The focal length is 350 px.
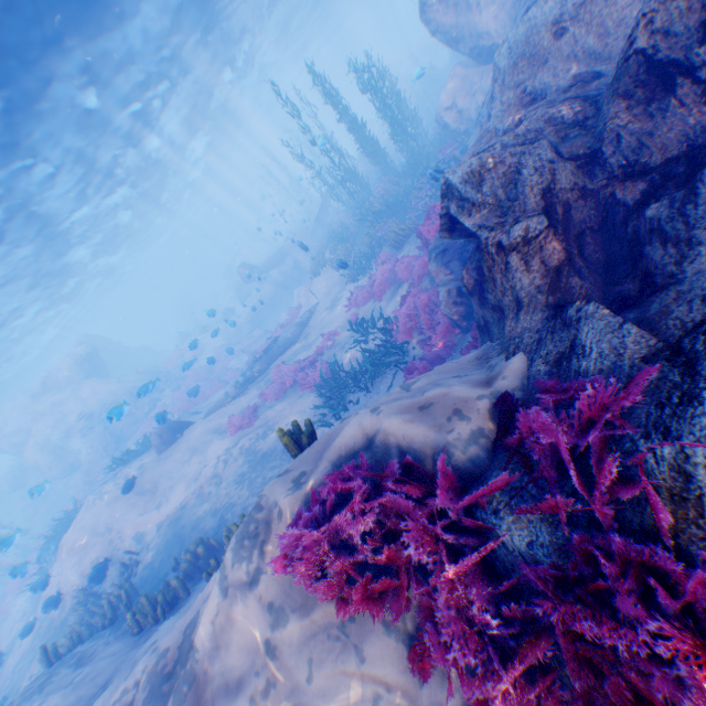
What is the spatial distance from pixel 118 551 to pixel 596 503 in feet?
49.7

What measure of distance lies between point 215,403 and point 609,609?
1640 centimetres

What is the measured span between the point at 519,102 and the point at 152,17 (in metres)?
15.8

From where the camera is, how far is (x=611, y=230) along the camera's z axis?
14.1ft

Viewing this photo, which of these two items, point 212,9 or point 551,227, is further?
point 212,9

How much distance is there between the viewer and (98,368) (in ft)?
101

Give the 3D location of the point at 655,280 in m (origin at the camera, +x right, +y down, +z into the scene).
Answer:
(2.85, -0.68, 3.32)

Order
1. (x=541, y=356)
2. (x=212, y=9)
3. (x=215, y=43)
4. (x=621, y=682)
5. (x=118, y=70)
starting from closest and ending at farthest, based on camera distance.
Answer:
(x=621, y=682), (x=541, y=356), (x=118, y=70), (x=212, y=9), (x=215, y=43)

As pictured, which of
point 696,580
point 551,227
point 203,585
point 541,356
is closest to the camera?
point 696,580

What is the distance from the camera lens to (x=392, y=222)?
54.1 ft

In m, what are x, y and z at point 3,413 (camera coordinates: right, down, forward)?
(-29.25, 5.04, 29.58)

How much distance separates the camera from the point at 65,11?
10.3m

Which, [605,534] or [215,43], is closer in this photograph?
[605,534]

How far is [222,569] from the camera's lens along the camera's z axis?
4.09 m

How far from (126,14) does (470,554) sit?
1895 centimetres

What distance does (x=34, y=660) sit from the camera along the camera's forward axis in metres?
12.1

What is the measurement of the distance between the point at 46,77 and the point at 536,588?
1801 centimetres

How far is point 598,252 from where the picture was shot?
14.8 ft

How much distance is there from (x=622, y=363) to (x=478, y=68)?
16729 millimetres

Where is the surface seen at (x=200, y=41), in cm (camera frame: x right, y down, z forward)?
(-802, -1636, 1853)

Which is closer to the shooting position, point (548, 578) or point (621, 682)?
point (621, 682)

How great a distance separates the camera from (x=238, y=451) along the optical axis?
12633 millimetres

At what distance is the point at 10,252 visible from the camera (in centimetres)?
1812
